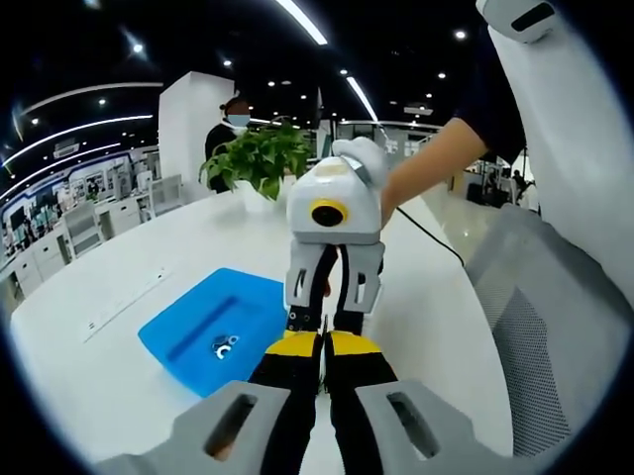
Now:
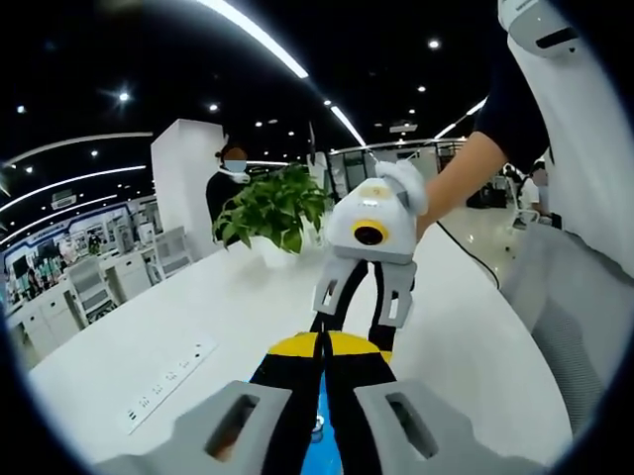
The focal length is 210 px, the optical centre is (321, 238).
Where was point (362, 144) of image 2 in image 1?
[373, 119]
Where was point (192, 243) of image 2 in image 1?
[188, 193]
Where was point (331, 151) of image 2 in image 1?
[342, 121]
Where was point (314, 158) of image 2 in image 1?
[319, 123]
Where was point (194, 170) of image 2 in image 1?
[200, 122]
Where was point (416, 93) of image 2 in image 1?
[436, 79]
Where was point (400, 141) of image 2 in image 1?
[413, 122]
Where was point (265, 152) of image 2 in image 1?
[275, 113]
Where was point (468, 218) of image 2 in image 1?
[465, 212]
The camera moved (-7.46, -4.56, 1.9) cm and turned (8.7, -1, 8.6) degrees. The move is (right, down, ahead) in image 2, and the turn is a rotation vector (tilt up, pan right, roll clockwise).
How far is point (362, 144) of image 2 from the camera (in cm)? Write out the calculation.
Match in image 1: (373, 119)
Lens distortion: too large to triangulate
Depth by eye: about 545.0 cm
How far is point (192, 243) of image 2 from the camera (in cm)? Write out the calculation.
Match in image 1: (188, 193)
Lens distortion: too large to triangulate
Depth by eye: about 275.4 cm
